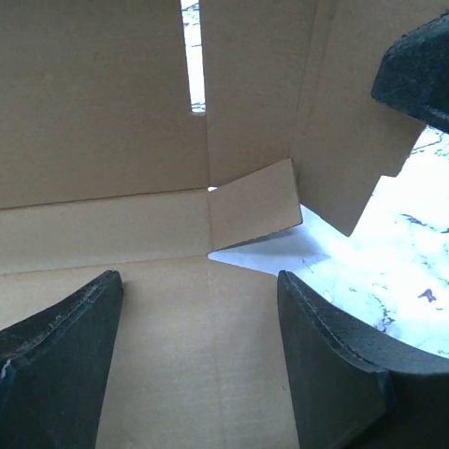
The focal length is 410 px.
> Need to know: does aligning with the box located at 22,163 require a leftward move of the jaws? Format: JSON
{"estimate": true}
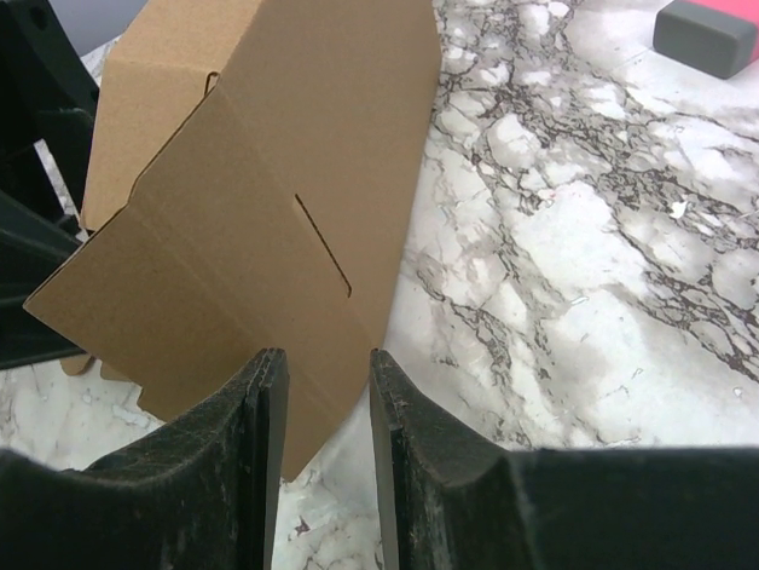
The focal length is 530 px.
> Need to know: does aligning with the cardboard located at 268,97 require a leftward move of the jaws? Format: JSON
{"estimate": true}
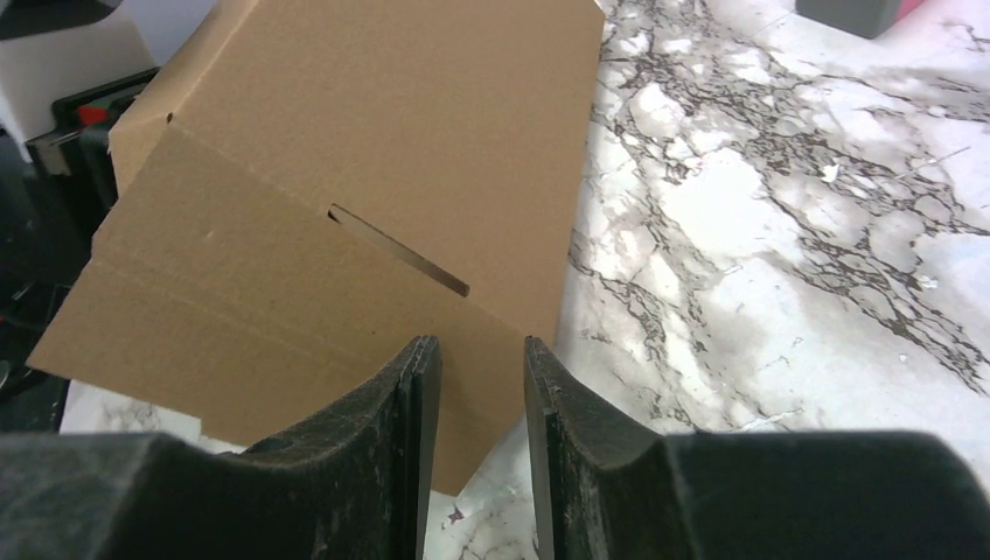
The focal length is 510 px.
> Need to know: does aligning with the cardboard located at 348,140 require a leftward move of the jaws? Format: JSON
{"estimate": true}
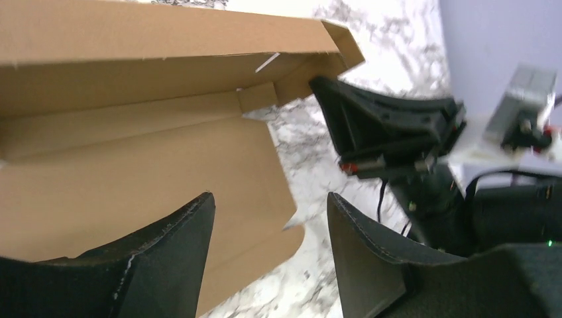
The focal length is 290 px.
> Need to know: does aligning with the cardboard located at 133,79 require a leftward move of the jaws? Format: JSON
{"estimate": true}
